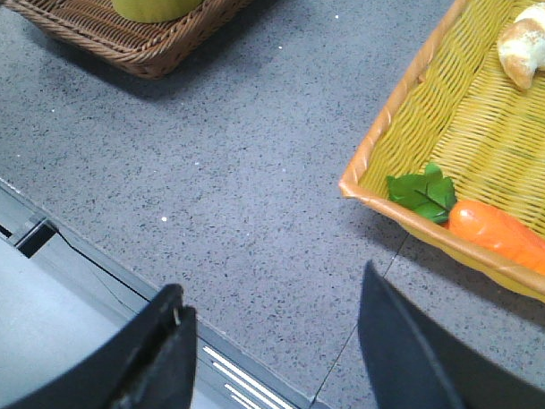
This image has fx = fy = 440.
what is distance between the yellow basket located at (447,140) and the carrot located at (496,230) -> Approximately 11.9 cm
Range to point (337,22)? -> Approximately 51.0 cm
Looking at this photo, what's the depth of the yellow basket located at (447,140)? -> Approximately 40.1 cm
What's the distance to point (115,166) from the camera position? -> Approximately 40.5 cm
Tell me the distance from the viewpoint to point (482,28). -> Approximately 44.0 cm
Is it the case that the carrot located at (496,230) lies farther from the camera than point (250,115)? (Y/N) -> N
